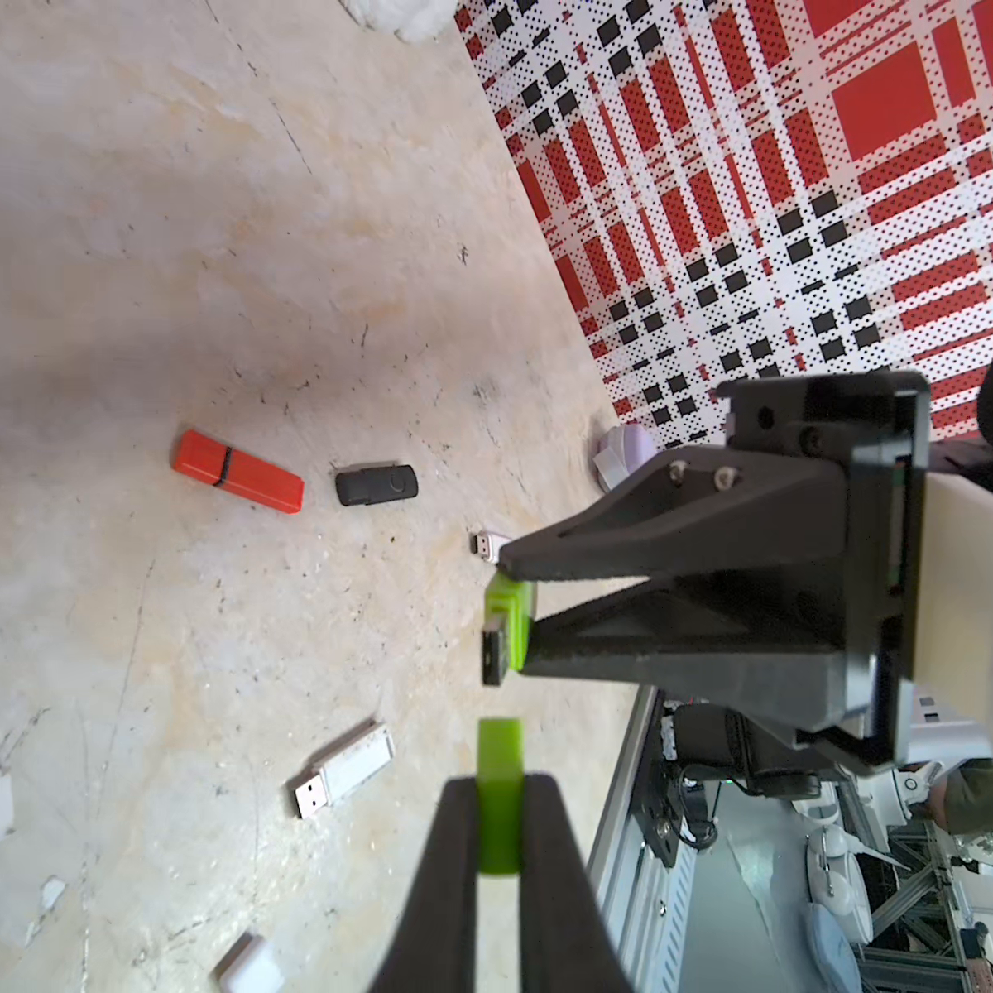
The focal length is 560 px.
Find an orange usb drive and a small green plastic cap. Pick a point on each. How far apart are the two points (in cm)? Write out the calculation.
Orange usb drive: at (225, 467), depth ~ 23.9 cm
Small green plastic cap: at (501, 760), depth ~ 9.8 cm
Difference across the image ~ 12.9 cm
Depth difference = 23.9 - 9.8 = 14.1 cm
Distance = sqrt(difference across the image**2 + depth difference**2) = sqrt(12.9**2 + 14.1**2) = 19.1 cm
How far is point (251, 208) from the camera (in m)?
0.297
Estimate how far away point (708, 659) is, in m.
0.138
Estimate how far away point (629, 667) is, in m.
0.140
